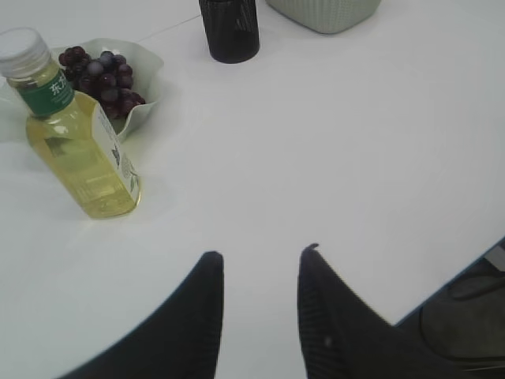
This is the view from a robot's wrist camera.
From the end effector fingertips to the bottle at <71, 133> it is 28.1 centimeters.
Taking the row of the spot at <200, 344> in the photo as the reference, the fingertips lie above it.
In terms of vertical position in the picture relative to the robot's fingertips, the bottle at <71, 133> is further up.
